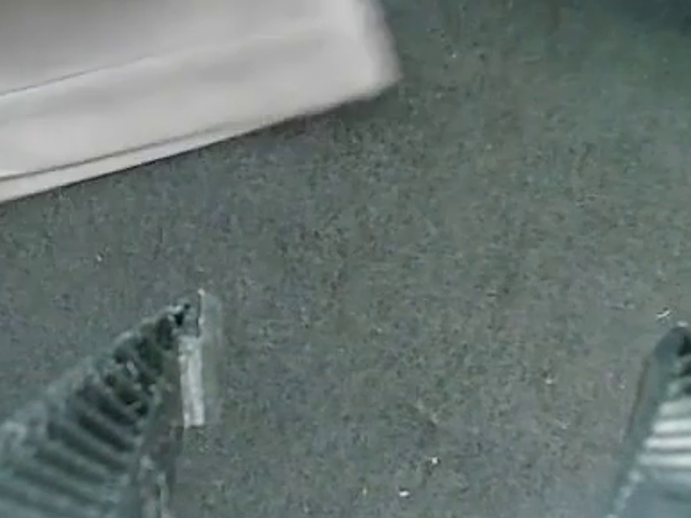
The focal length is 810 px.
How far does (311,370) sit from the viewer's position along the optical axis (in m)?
0.183

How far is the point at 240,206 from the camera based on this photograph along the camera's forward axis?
0.563 ft

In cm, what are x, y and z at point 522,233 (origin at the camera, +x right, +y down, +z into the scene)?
(3.8, -0.6, 18.1)

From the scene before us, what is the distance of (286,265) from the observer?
0.176 meters

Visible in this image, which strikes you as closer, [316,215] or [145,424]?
[145,424]

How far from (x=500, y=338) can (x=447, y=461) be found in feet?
0.101

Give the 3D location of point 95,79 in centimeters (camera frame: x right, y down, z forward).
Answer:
(-5.1, -3.7, 16.1)

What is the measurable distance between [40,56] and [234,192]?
49mm

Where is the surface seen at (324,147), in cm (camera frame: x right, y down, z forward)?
(-0.4, -2.4, 17.1)

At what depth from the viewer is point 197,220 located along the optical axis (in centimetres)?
17.1

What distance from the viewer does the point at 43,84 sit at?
160 millimetres

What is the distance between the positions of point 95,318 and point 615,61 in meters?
0.123

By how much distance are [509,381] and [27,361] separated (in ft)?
0.350

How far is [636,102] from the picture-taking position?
17.7 cm

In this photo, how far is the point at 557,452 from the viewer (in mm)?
195

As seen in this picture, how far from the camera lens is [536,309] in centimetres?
18.6

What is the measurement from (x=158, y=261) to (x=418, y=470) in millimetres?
76

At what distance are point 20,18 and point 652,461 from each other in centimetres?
13.4

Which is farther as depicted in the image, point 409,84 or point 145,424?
point 409,84

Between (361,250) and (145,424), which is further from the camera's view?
(361,250)

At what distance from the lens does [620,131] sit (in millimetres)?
178
